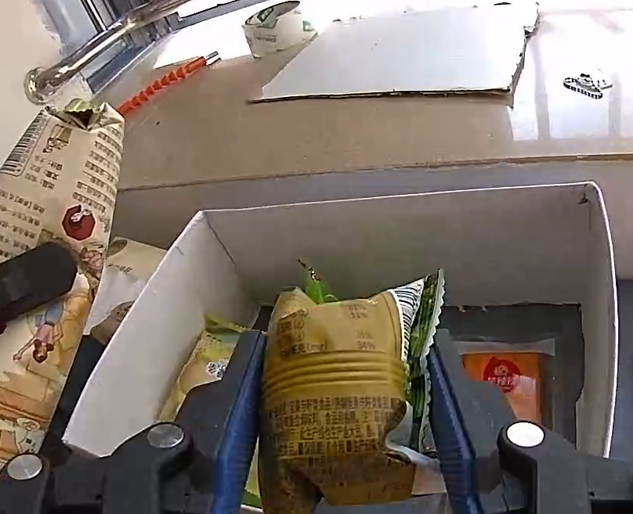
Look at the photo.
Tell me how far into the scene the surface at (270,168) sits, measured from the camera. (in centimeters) approximately 38.5 cm
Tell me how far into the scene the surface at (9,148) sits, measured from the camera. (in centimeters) approximately 64.2 cm
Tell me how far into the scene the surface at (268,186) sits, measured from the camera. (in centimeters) approximately 38.3 cm
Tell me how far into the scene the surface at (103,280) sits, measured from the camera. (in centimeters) approximately 41.8 cm
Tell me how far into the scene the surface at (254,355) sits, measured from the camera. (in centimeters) approximately 10.9 cm
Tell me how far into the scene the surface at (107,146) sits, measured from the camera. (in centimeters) approximately 16.3 cm
